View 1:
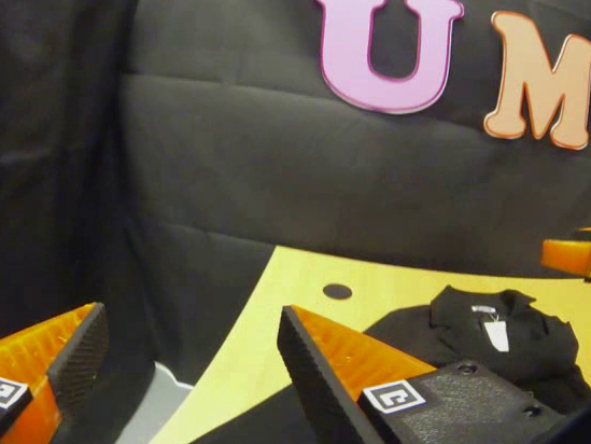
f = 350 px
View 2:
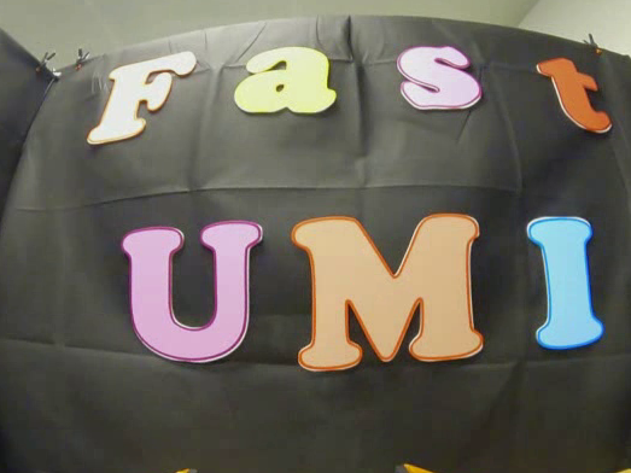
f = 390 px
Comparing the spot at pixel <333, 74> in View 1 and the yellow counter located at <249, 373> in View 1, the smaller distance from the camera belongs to the yellow counter located at <249, 373> in View 1.
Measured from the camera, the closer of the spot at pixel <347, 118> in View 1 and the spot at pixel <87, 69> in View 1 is the spot at pixel <87, 69> in View 1.
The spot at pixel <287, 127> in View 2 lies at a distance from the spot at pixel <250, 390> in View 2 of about 0.587 m.
